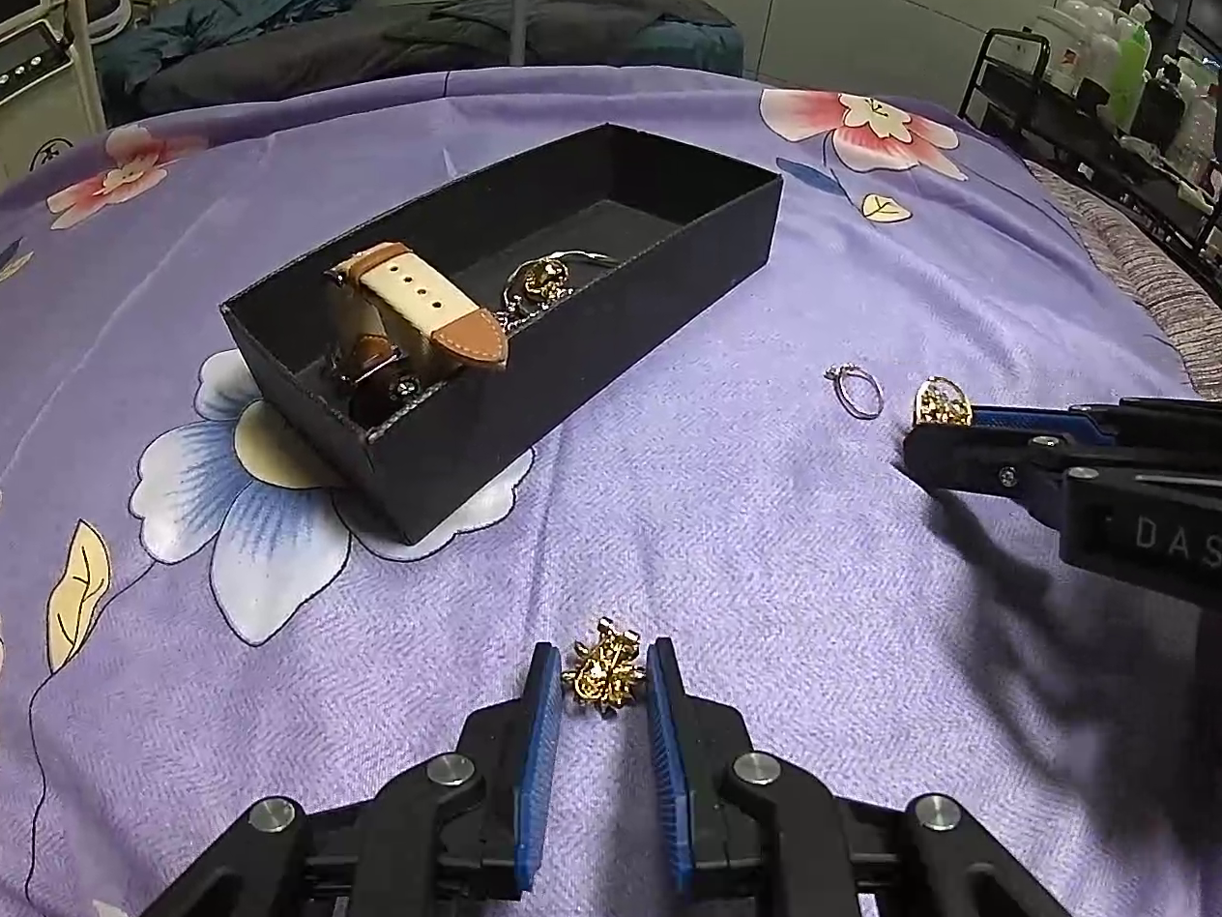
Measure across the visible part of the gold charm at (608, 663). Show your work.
Actual size ≈ 1.9 cm
Edge pixels: (587, 705), (626, 630)
Size in pixels = √((626 - 587)² + (705 - 630)²) = 85 px
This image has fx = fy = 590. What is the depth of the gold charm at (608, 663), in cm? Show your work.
Depth = focal length × actual size / size in pixels = 590 × 1.9 / 85 = 13.2 cm
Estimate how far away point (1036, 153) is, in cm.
51.9
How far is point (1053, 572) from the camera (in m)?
0.141
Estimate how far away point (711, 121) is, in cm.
33.7
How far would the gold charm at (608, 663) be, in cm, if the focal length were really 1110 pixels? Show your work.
Depth = focal length × actual size / size in pixels = 1110 × 1.9 / 85 = 24.8 cm
